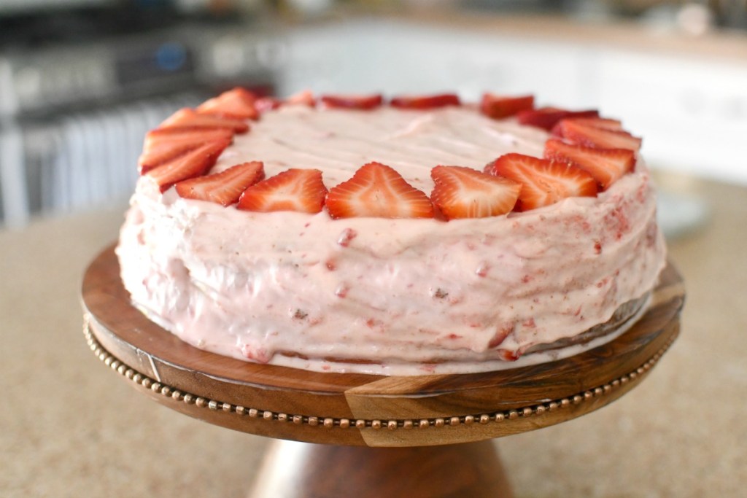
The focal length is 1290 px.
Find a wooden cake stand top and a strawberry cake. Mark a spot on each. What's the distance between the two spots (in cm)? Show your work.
Wooden cake stand top: at (369, 395), depth ≈ 51.8 cm
Strawberry cake: at (389, 230), depth ≈ 54.2 cm
Difference in the image plane ≈ 6.7 cm
Depth difference = 54.2 - 51.8 = 2.4 cm
Distance = √(difference in the image plane² + depth difference²) = √(6.7² + 2.4²) = 7.1 cm
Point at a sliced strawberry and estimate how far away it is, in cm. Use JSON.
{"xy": [378, 195], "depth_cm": 55.4}
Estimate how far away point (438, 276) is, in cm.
54.3
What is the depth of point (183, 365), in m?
0.540
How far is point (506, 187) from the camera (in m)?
0.556
